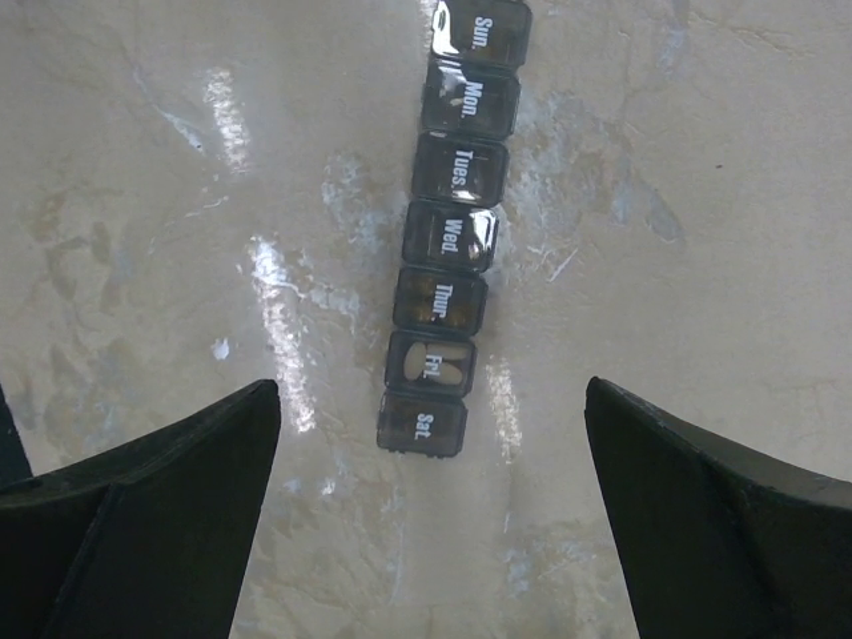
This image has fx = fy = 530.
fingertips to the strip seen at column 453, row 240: 9 cm.
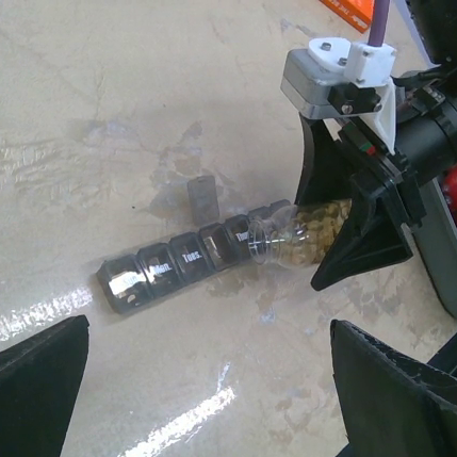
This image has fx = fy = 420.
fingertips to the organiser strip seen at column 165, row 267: 17 cm.
